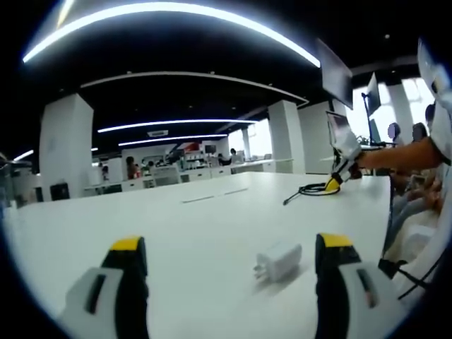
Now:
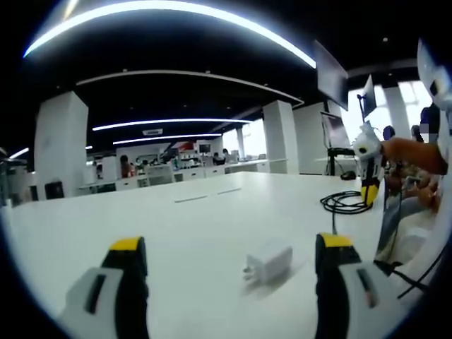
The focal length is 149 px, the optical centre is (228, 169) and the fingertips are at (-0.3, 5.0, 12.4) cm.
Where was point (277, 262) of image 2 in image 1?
[286, 260]
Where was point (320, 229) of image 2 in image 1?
[323, 229]
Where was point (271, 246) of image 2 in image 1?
[280, 244]
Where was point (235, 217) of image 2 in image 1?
[243, 217]
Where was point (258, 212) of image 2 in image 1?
[265, 211]
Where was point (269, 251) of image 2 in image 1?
[278, 249]
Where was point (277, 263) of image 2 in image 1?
[287, 261]
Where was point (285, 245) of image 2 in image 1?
[294, 243]
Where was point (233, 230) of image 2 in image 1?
[241, 230]
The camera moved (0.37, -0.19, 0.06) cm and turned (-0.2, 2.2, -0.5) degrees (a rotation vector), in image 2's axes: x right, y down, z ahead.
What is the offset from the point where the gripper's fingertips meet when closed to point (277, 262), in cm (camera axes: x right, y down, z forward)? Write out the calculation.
Same point in image 1: (286, 260)
Lens distortion: too large to triangulate
Depth by eye ≈ 12.9 cm
Right of the camera ≈ 5.1 cm
Down from the camera ≈ 9.9 cm
Offset = (right, down, depth) - fingertips = (5.1, 9.9, 12.9) - (-0.3, 5.0, 12.4) = (5.4, 4.9, 0.5) cm
Would the fingertips close on that exact spot? no
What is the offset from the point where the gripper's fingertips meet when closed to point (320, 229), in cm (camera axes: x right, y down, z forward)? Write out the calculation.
Same point in image 1: (323, 229)
Lens distortion: too large to triangulate
Depth by eye ≈ 21.8 cm
Right of the camera ≈ 16.9 cm
Down from the camera ≈ 11.2 cm
Offset = (right, down, depth) - fingertips = (16.9, 11.2, 21.8) - (-0.3, 5.0, 12.4) = (17.2, 6.2, 9.4) cm
Would the fingertips close on that exact spot? no
